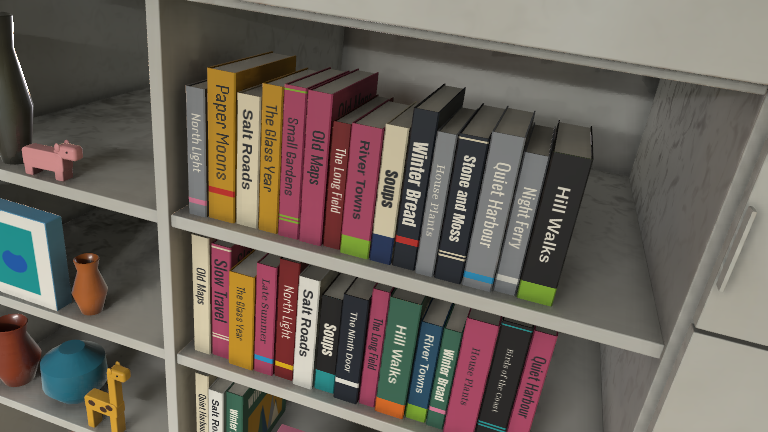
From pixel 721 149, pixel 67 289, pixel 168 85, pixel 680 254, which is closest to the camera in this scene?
pixel 721 149

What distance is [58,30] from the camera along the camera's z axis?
1013mm

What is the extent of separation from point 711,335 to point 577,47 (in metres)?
0.30

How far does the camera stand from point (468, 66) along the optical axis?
1106 millimetres

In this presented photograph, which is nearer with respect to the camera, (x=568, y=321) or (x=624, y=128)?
(x=568, y=321)

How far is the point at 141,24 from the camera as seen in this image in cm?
120.4

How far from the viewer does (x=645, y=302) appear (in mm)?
672

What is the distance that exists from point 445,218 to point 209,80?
31.2 centimetres

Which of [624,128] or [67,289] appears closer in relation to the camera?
[67,289]

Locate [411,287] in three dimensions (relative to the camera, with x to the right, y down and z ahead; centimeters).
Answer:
(3.1, 8.2, 66.5)

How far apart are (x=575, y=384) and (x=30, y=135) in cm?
86.6

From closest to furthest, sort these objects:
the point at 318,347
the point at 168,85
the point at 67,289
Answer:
1. the point at 168,85
2. the point at 318,347
3. the point at 67,289

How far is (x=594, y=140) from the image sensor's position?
1.09 meters

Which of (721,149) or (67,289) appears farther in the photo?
(67,289)

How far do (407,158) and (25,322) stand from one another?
0.80m

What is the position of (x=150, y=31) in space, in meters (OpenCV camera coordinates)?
(-0.258, -0.204, 0.640)

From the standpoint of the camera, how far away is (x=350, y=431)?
102.2 centimetres

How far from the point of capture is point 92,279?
858 mm

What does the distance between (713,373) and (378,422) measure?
39.7 centimetres

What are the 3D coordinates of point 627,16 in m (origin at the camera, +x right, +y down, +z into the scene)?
(0.199, -0.163, 0.475)

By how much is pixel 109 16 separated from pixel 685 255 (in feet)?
3.52

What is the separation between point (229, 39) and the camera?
2.528 ft

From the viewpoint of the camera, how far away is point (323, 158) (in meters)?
0.66
